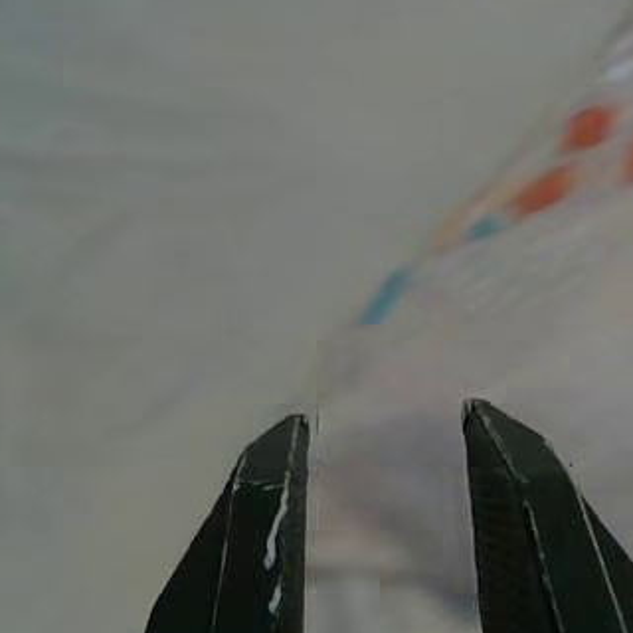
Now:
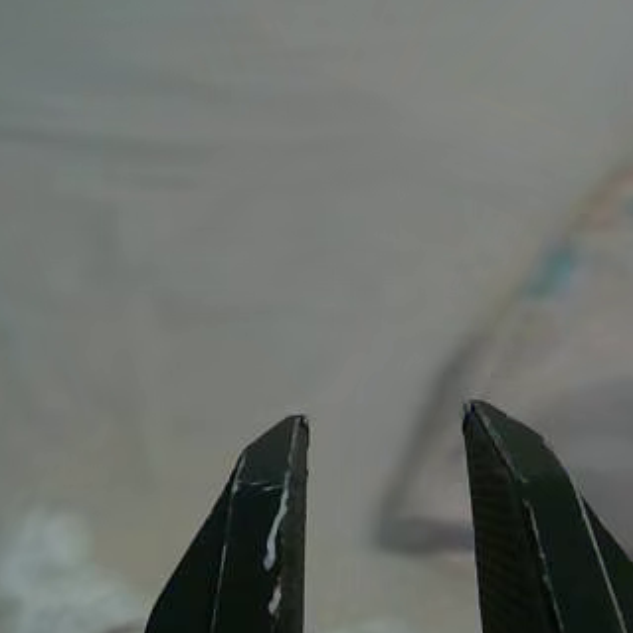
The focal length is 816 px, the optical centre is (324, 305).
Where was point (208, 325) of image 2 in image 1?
[74, 349]
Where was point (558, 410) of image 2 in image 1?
[365, 443]
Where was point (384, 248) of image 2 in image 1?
[257, 268]
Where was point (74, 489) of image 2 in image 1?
out of view
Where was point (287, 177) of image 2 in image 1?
[172, 195]
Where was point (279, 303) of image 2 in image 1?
[148, 326]
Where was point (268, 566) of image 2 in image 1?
on the gripper
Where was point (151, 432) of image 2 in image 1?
[3, 460]
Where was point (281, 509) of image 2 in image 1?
on the gripper
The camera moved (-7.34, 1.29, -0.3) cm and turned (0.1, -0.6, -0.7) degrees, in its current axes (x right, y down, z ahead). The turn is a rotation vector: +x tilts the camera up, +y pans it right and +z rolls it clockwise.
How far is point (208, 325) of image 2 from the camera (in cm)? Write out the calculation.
In image 1: (74, 349)
Lens distortion: small
Without the rotation = (74, 349) rotated by (-0.1, 0.6, 0.7) degrees = (83, 347)
Parallax in x = 83 − 208 = -125 px
Pixels from centre = 83 − 324 = -241 px
Depth = (focal length × move right − pixels from centre × move ahead) / parallax = (816 × (-7.34) − (-241) × (-0.3)) / (-125) = (-5989.44 − 72.3) / (-125) = -6061.74 / (-125) = 48.5 cm
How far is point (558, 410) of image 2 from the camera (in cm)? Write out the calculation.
In image 1: (365, 443)
Lens distortion: small
Without the rotation = (365, 443) rotated by (-0.1, 0.6, 0.7) degrees = (372, 445)
Parallax in x = 372 − 558 = -186 px
Pixels from centre = 372 − 324 = 48 px
Depth = (focal length × move right − pixels from centre × move ahead) / parallax = (816 × (-7.34) − 48 × (-0.3)) / (-186) = (-5989.44 − (-14.4)) / (-186) = -5975.04 / (-186) = 32.1 cm
